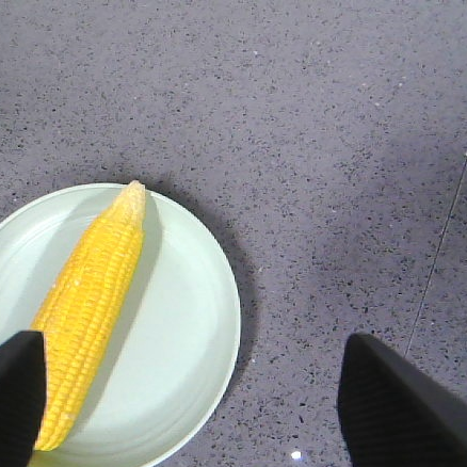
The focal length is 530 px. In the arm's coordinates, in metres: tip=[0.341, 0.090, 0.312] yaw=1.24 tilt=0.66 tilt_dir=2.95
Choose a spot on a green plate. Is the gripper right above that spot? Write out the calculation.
Green plate: pixel (162, 377)
Spot straight below the gripper: (228, 385)
Error right in the image ≈ -0.044 m
Error up in the image ≈ 0.005 m
Image right, in the arm's axes = (cos(yaw), sin(yaw)) = (cos(1.24), sin(1.24)) = (0.325, 0.946)
Image up, in the arm's axes = (-sin(yaw), cos(yaw)) = (-0.946, 0.325)
Move = error right * image right + error up * image up = -0.044 * (0.325, 0.946) + 0.005 * (-0.946, 0.325) = (-0.019, -0.040) m
New position = tip + move = (0.341, 0.090) + (-0.019, -0.040) = (0.322, 0.050) m
Distance to move = sqrt((-0.019)^2 + (-0.040)^2) = 0.044 m
Lined up (within 0.02 m)? 0.044 >= 0.02, so no
